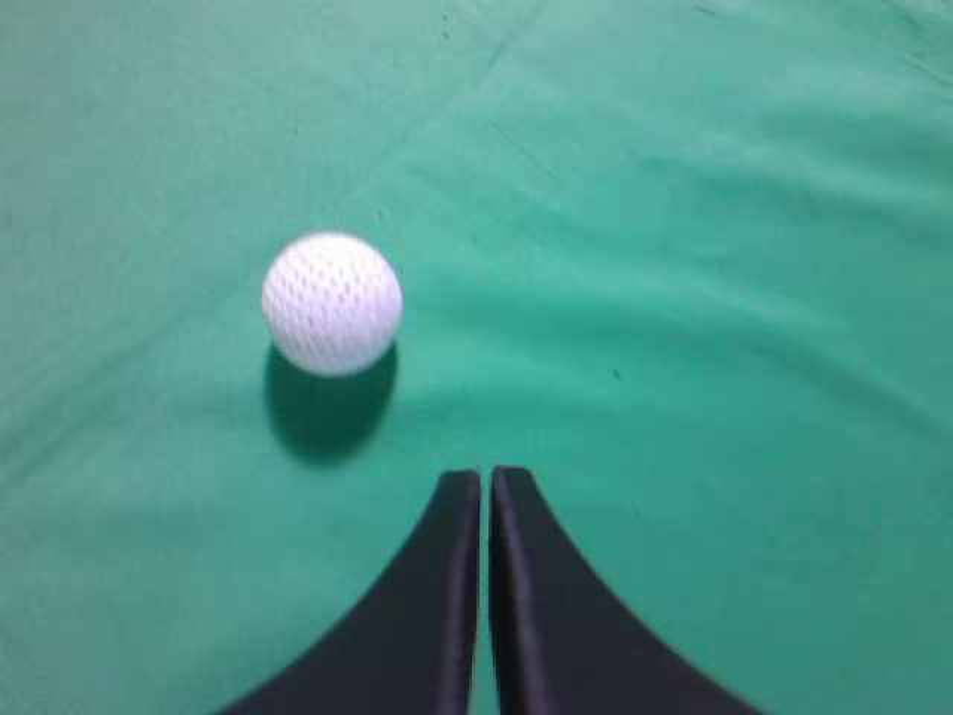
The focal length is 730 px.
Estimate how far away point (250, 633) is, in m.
0.22
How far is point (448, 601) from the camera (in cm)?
7.9
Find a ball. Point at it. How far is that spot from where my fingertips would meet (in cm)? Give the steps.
Where the fingertips would meet: at (490, 525), depth ≈ 12.0 cm
Ball: at (332, 297), depth ≈ 19.4 cm
Forward = object depth - fingertip depth = 19.4 - 12.0 = 7.4 cm
Right of the fingertips ≈ -4.0 cm
Down from the fingertips ≈ -4.1 cm
Straight-line distance = √(forward² + right² + down²) = √(7.4² + (-4.0)² + (-4.1)²) = 9.4 cm
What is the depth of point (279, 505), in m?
0.22
